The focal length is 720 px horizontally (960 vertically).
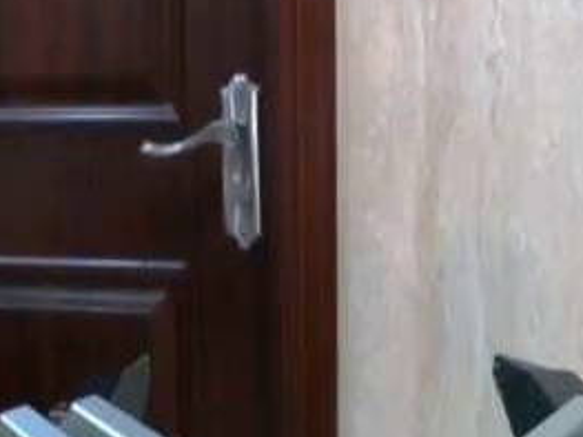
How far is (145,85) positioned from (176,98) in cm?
3.9

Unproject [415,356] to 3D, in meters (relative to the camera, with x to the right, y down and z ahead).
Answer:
(0.122, 0.099, 0.718)

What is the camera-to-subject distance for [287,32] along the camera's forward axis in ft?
2.236

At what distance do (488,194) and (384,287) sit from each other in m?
0.121

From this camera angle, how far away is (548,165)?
67.9cm

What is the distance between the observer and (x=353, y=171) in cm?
70.7

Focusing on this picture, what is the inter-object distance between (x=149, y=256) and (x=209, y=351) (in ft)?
0.354

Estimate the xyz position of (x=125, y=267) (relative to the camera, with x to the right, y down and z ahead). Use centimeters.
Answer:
(-19.3, 4.1, 85.1)

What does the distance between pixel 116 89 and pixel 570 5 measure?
493 millimetres

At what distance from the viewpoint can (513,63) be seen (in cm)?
67.3

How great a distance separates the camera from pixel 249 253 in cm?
82.5

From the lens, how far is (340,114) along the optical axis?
2.307ft

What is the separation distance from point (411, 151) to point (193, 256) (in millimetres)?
279

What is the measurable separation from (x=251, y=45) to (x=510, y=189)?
0.303 meters

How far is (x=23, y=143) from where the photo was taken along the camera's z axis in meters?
0.855

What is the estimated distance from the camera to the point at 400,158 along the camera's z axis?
0.699m

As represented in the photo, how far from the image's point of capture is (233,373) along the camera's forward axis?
0.845 meters

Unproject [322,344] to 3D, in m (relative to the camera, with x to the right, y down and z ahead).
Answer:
(0.031, 0.089, 0.704)
